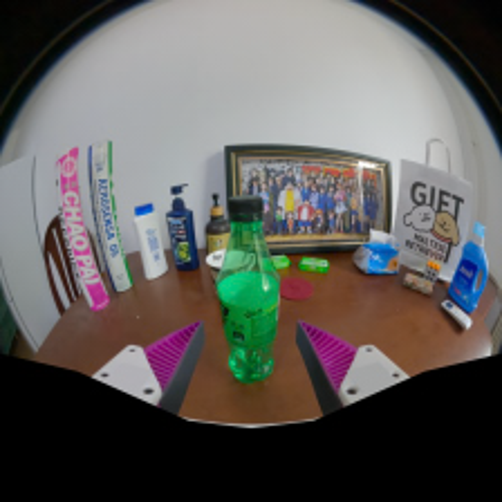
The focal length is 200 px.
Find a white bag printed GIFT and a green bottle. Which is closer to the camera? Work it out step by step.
White bag printed GIFT: at (417, 227), depth ≈ 45.3 cm
Green bottle: at (247, 283), depth ≈ 17.7 cm
Depths: 17.7 < 45.3
Closer: green bottle
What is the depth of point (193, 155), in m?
0.59
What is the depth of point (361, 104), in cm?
50.4
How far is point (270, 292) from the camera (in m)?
0.18
